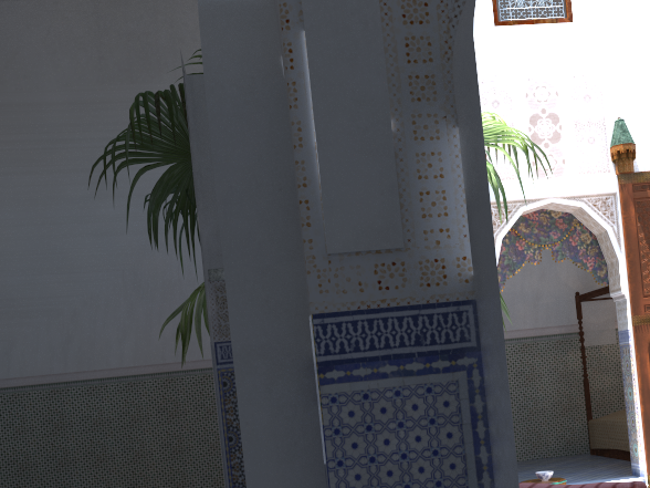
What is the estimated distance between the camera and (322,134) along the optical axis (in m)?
1.81

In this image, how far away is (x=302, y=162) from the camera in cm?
180

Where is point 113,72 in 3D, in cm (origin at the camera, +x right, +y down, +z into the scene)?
(-214, -170, 1046)

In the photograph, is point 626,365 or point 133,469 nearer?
point 626,365

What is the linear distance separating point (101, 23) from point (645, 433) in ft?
22.3

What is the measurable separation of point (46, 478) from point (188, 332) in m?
4.66

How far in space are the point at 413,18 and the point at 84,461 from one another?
8779 mm

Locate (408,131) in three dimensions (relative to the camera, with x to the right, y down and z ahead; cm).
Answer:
(15, -20, 183)

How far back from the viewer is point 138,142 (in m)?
5.98

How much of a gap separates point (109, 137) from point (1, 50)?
1.35m

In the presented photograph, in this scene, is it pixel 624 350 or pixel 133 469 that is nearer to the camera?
pixel 624 350

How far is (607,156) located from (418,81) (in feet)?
20.7

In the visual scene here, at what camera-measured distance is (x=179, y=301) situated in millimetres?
10139

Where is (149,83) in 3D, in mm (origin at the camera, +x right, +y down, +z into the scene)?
(-1776, -1603, 10464)

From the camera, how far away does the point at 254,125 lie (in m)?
1.88

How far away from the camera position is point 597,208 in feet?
25.3

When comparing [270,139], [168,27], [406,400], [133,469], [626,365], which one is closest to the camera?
[406,400]

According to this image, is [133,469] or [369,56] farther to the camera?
[133,469]

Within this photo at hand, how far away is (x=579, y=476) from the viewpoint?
8.10 m

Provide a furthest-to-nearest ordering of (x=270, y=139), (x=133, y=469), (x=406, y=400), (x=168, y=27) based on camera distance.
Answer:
1. (x=168, y=27)
2. (x=133, y=469)
3. (x=270, y=139)
4. (x=406, y=400)

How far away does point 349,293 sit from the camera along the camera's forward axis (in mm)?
1771

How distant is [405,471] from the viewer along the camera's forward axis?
1.73 metres

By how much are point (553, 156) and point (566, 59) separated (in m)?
0.78
